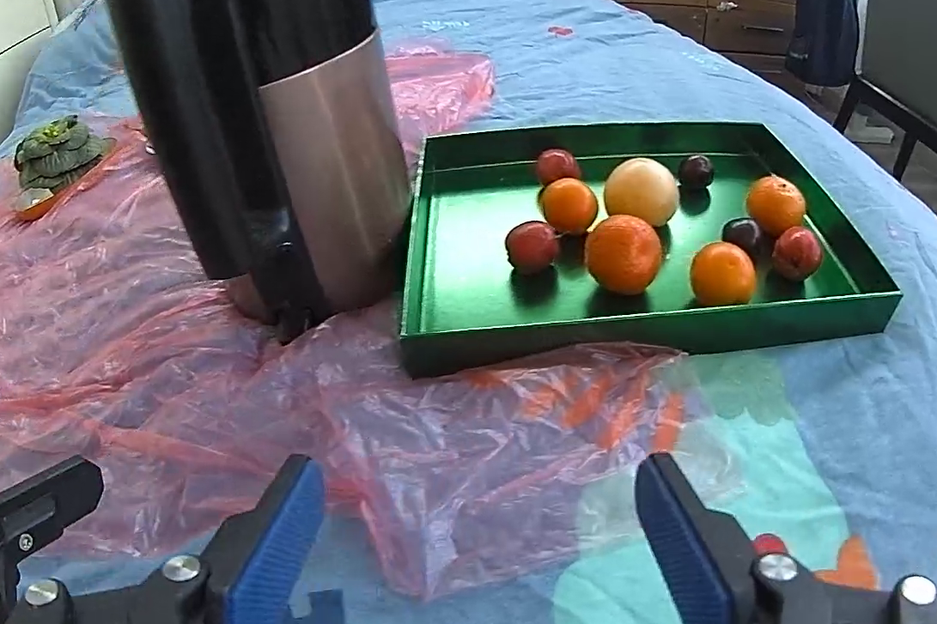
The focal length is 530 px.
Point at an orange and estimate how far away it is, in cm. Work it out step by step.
Position in the image: (621, 246)
Endpoints: (591, 232), (655, 275)
Size in the image = sqrt((655 - 591)^2 + (275 - 232)^2) = 77 px
Physical size: about 4.4 cm
Distance = focal length * physical size / size in the image = 530 * 4.4 / 77 = 30.3 cm
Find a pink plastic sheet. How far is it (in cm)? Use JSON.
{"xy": [87, 316], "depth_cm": 33.2}
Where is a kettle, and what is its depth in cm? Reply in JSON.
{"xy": [248, 37], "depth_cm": 19.5}
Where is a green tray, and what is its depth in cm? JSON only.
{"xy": [468, 312], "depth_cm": 30.9}
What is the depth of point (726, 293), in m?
0.271
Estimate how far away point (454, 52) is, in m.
0.645
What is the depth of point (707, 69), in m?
0.585
